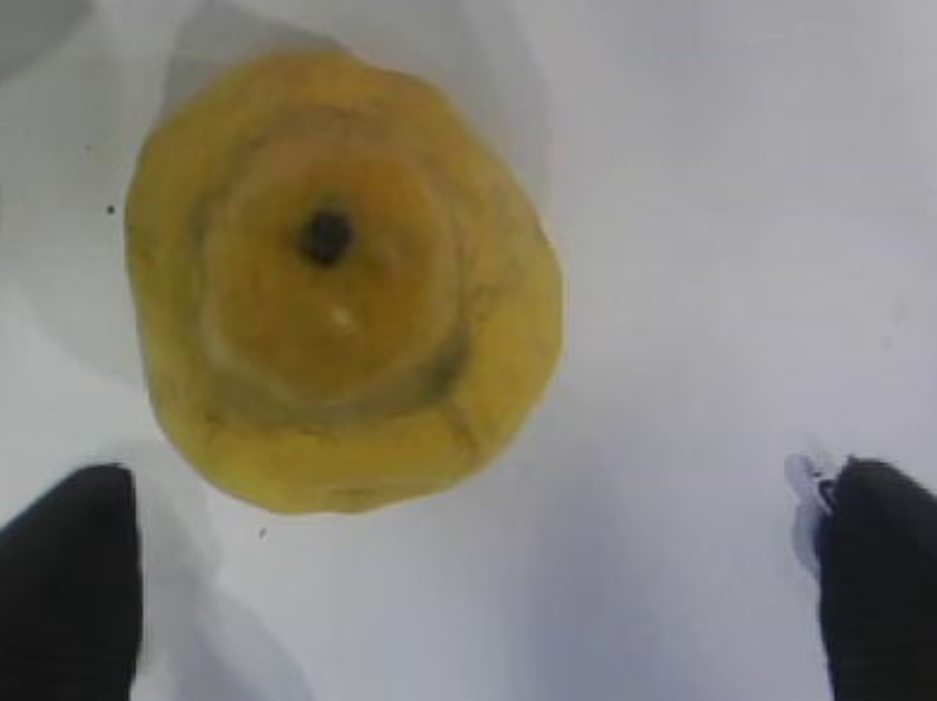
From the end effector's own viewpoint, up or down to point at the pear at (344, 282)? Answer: Up.
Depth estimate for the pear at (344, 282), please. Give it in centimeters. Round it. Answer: 14 centimeters.
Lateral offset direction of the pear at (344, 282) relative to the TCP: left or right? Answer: Left.
